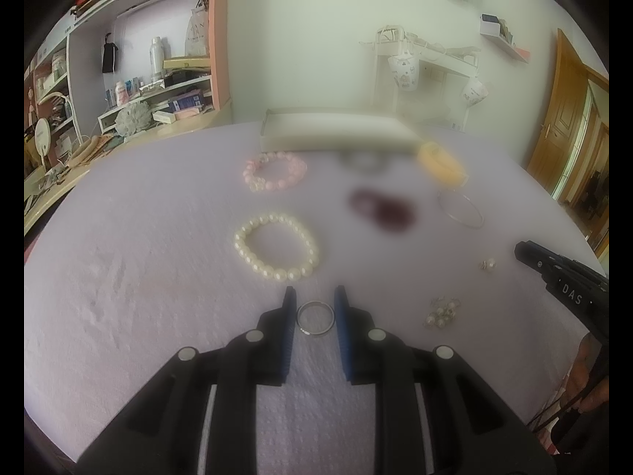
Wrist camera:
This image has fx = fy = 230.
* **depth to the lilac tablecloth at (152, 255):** 0.167 m.
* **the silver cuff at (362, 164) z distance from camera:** 0.291 m.
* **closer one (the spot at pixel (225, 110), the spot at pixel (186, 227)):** The spot at pixel (186, 227).
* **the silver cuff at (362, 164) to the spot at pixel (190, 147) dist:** 0.297 m.
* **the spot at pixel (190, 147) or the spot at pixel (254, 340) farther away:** The spot at pixel (190, 147).
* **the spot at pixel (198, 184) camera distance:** 0.245 m.
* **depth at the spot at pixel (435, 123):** 0.662 m.
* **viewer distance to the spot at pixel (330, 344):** 0.129 m.
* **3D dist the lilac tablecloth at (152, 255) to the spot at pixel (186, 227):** 0.045 m.
